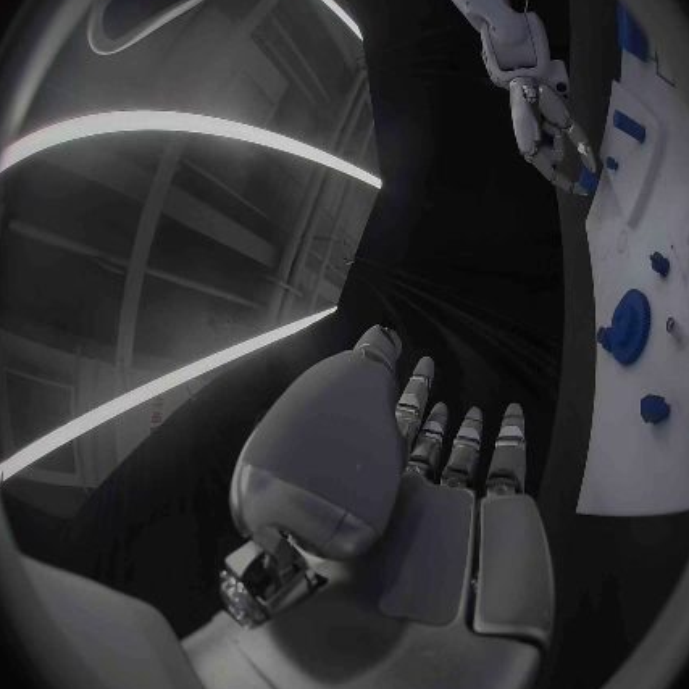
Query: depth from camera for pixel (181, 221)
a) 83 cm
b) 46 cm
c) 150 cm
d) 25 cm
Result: c) 150 cm
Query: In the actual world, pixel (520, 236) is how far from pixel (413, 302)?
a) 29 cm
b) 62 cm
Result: b) 62 cm
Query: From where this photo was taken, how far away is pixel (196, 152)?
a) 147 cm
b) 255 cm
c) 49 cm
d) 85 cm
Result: a) 147 cm
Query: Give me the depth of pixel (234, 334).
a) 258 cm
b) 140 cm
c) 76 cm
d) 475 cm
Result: a) 258 cm
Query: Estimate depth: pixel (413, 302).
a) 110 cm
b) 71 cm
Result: a) 110 cm
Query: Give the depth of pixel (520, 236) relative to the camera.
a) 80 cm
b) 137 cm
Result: a) 80 cm
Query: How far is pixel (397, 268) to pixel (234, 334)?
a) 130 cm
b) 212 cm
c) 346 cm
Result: b) 212 cm
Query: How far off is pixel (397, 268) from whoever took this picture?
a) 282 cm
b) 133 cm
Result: b) 133 cm
